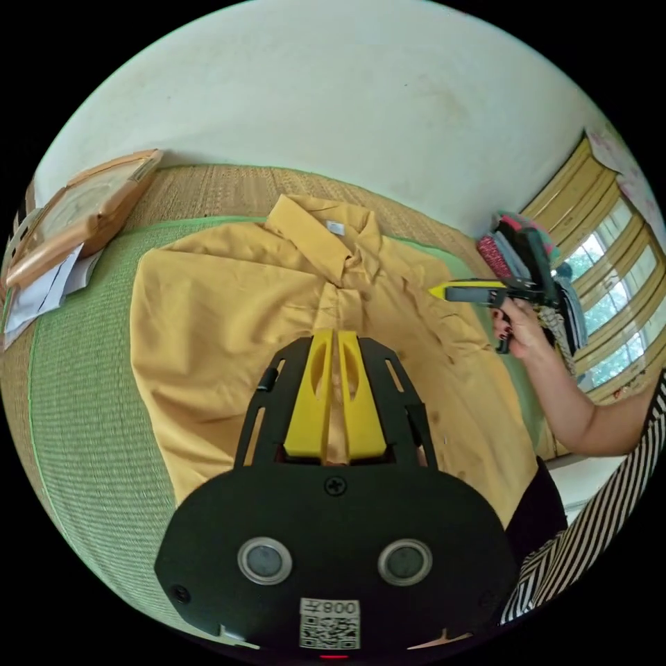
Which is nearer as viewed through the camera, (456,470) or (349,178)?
(456,470)

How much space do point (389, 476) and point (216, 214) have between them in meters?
0.352

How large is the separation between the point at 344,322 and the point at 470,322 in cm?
32.1

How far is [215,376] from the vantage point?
0.131 metres

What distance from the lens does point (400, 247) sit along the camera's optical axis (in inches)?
14.20

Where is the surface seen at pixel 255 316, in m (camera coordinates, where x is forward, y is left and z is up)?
(0.173, 0.074, 0.021)

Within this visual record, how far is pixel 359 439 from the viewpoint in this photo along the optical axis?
6.5 centimetres

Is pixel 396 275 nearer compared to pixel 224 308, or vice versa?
pixel 224 308

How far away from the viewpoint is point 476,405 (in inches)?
10.11

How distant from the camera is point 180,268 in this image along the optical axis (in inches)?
5.97

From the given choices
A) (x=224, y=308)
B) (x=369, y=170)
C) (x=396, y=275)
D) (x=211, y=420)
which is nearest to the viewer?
(x=211, y=420)

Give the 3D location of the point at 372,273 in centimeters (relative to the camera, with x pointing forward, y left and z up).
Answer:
(27.1, -5.5, 9.5)

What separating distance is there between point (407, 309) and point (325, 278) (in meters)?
0.136

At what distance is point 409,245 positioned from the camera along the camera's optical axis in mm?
419

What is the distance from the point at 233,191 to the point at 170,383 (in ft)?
1.118

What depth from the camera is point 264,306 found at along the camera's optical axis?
0.181 m

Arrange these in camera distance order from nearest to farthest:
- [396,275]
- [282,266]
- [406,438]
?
[406,438] → [282,266] → [396,275]

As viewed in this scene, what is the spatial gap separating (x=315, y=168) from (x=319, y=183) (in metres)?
0.080

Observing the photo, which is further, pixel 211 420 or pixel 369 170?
pixel 369 170

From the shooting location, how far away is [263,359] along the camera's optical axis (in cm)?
15.9

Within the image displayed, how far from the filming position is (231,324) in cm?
16.0

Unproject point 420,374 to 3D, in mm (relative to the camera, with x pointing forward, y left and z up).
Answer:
(239, -112, -46)

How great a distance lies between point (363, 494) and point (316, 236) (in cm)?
26.4
